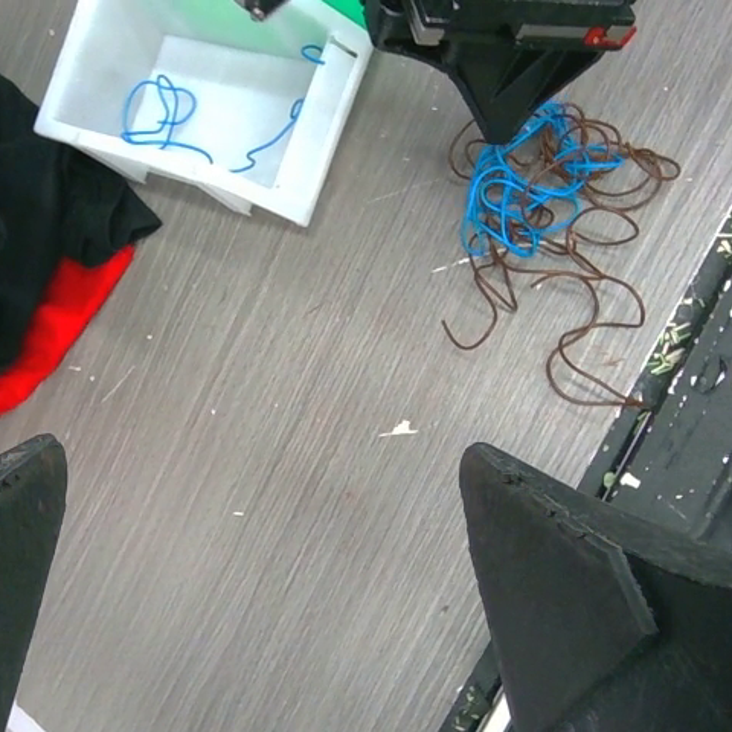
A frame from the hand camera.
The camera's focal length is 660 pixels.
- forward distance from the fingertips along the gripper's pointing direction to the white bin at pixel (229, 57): 37.8 centimetres
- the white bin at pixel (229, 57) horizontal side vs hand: Left
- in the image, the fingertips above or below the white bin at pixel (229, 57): Below
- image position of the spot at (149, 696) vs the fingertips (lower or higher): Lower
